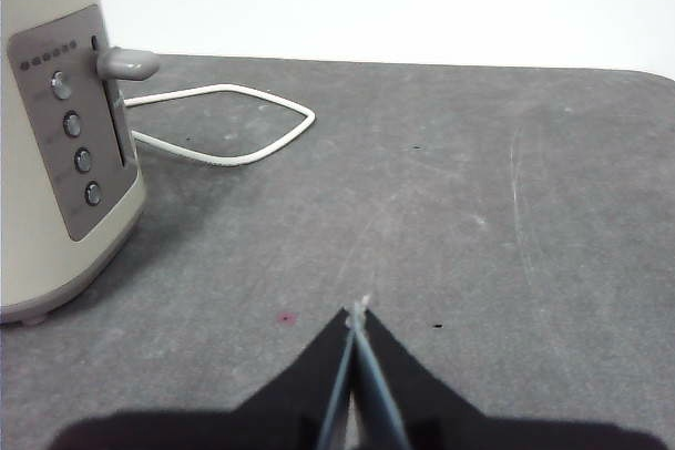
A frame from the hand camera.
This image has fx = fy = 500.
**How far are the gripper fingertips from the button at [61, 85] (millimeters)? Tell me briefly.**
Measured at the fingertips, my distance to the button at [61, 85] is 209 mm.

